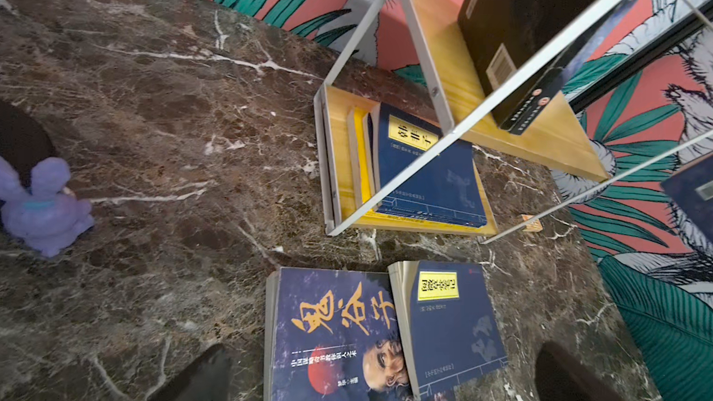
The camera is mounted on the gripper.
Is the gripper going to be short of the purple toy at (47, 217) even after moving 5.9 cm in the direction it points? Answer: yes
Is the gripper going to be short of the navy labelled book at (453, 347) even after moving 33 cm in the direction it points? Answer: no
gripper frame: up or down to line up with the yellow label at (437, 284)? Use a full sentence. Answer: In the gripper frame, pointing straight at the yellow label at (437, 284) requires the gripper to move down.
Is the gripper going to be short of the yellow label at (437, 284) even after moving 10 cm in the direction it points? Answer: yes
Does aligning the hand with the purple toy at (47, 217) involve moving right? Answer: no
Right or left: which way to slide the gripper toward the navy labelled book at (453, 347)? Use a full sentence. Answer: To reach the navy labelled book at (453, 347), the hand has to go right.
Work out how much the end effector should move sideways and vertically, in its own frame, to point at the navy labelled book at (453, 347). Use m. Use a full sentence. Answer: To line the gripper up with the navy labelled book at (453, 347) in its own frame, it should move 0.090 m to the right and 0.247 m down.
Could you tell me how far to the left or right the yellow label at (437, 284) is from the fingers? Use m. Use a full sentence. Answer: The TCP must translate sideways to align with the yellow label at (437, 284), by 0.075 m to the right.
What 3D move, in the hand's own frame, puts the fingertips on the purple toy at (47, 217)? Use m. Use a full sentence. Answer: Using the gripper's own axes, the move from the fingertips to the purple toy at (47, 217) is 0.214 m to the left, 0.024 m down and 0.113 m forward.
